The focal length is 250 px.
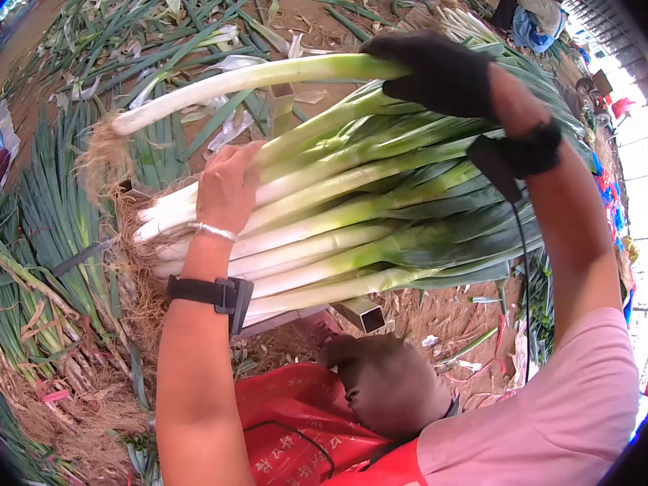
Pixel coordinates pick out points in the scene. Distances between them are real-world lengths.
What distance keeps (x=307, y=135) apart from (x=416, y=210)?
0.166 metres

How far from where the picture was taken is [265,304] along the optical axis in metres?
0.332

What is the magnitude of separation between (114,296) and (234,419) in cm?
56.0

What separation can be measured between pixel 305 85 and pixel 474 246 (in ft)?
2.335

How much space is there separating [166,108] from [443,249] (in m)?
0.359

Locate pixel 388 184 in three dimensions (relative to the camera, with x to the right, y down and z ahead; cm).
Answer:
(8.1, -7.1, 29.5)

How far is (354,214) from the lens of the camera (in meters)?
0.303

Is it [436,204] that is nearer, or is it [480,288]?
[436,204]

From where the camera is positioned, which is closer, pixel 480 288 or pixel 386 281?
pixel 386 281

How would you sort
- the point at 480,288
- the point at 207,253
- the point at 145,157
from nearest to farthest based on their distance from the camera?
the point at 207,253, the point at 145,157, the point at 480,288

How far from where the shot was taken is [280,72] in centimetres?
18.9

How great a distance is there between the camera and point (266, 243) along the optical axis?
31.3 centimetres

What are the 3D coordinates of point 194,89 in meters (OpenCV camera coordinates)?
(-0.128, -0.154, 0.189)

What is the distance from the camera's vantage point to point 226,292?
0.235 m

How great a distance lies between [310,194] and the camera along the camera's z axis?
0.964 feet

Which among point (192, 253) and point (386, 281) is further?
point (386, 281)

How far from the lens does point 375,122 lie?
0.298m

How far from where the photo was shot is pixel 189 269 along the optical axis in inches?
9.00

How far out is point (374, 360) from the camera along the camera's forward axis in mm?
305

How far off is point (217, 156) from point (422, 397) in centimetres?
40.5

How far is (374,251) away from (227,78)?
0.255 m

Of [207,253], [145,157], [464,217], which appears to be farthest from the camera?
[145,157]

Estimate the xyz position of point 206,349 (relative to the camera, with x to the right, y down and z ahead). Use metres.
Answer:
(-0.104, 0.097, 0.191)
